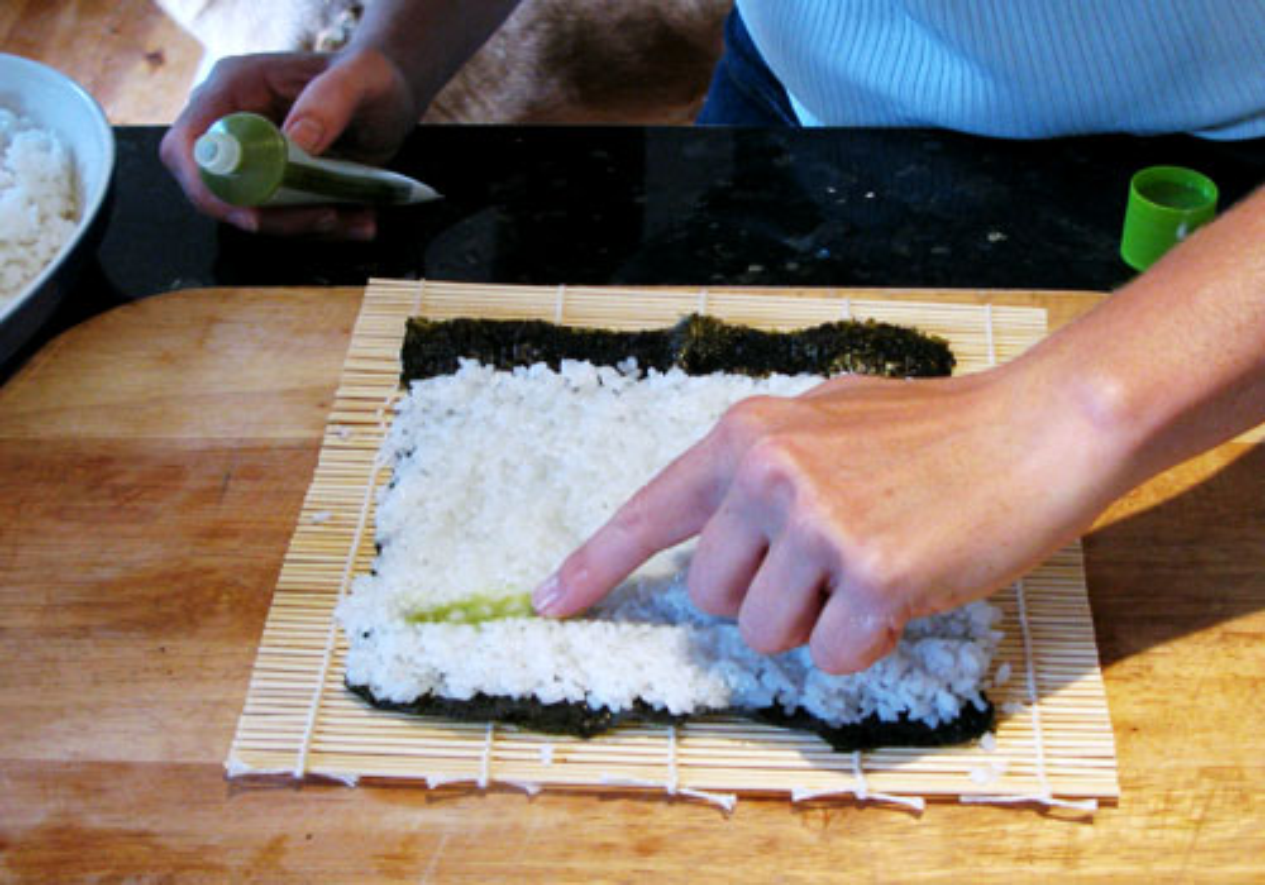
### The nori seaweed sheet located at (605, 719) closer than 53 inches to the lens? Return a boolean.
True

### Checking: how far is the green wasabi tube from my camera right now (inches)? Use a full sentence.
The green wasabi tube lies at roughly 30.6 inches from the camera.

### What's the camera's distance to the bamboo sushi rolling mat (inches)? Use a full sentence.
The estimated depth of the bamboo sushi rolling mat from the camera is 24.8 inches.

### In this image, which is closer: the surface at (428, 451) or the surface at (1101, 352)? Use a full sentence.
Measured from the camera, the closer of the surface at (428, 451) and the surface at (1101, 352) is the surface at (1101, 352).

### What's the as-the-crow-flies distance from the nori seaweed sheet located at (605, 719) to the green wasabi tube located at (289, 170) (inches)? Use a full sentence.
The estimated distance from the green wasabi tube located at (289, 170) to the nori seaweed sheet located at (605, 719) is 10.8 inches.

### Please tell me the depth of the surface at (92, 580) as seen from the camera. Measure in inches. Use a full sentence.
In camera coordinates, the surface at (92, 580) has a depth of 27.1 inches.

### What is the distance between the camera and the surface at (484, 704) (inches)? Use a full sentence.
From the lens, the surface at (484, 704) is about 25.0 inches away.

